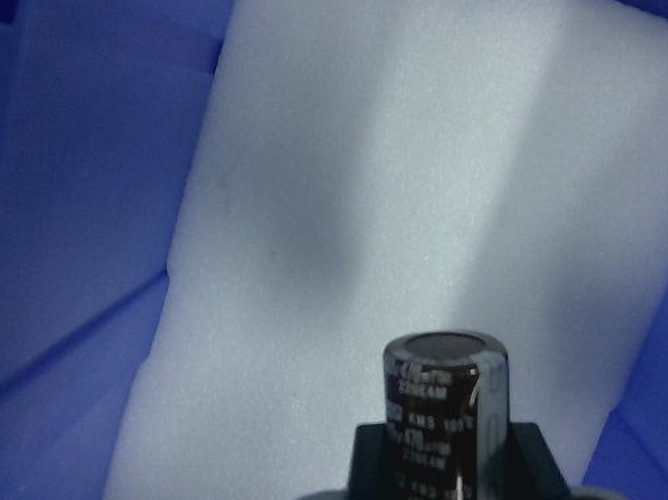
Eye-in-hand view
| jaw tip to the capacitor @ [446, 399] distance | 37mm |
